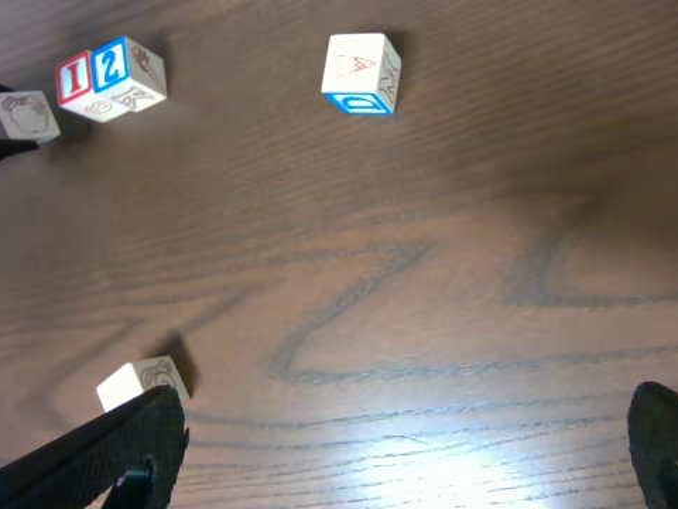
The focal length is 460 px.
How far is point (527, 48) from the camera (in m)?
0.23
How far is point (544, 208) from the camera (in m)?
0.22
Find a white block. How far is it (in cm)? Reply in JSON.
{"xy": [362, 75], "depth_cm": 22.3}
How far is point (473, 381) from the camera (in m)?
0.22
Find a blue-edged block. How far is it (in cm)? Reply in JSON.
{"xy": [355, 103], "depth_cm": 23.8}
